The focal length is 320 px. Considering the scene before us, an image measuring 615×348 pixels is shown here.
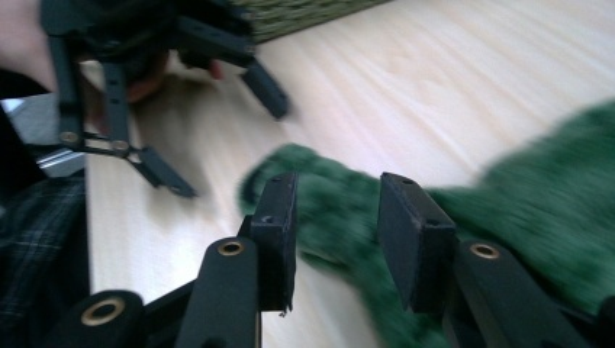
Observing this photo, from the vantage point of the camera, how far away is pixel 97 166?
225 mm

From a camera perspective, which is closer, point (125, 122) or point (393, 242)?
point (393, 242)

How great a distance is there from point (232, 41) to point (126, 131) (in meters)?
0.08

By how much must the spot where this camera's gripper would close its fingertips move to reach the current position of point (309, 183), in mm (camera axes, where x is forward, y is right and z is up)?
(50, -7, 2)

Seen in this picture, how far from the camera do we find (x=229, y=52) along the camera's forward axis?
0.20 m

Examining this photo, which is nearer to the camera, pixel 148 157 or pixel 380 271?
pixel 380 271

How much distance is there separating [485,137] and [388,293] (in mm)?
129

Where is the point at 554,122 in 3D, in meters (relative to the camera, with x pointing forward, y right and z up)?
(0.203, 0.160, 0.033)

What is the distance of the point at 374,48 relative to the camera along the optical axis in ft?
0.87

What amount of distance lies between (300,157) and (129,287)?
117mm

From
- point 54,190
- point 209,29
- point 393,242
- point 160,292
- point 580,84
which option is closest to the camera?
point 393,242

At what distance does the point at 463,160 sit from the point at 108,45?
8.41 inches

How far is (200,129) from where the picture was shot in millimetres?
233

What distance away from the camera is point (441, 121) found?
0.21 meters

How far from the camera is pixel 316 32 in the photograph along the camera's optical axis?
0.941 feet

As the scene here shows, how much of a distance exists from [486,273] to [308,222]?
0.346 ft

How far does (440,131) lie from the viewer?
0.682 feet

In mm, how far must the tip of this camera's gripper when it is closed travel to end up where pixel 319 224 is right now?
51

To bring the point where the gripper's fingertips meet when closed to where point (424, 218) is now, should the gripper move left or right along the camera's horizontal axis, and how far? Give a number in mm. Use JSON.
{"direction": "right", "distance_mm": 19}

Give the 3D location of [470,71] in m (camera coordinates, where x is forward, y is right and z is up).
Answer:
(0.238, 0.124, 0.077)

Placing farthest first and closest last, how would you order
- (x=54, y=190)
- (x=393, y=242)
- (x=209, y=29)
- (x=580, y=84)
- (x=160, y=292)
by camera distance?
(x=54, y=190) → (x=580, y=84) → (x=209, y=29) → (x=160, y=292) → (x=393, y=242)

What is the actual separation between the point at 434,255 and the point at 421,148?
14.0 centimetres

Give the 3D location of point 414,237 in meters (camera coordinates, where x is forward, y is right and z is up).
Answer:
(0.075, 0.025, -0.015)

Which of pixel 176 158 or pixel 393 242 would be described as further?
pixel 176 158

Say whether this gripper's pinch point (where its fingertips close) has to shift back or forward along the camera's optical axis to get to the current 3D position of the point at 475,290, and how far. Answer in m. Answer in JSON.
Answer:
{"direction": "back", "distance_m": 0.054}

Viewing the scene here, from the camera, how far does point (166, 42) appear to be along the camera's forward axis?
18.9 cm

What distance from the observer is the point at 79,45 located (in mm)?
172
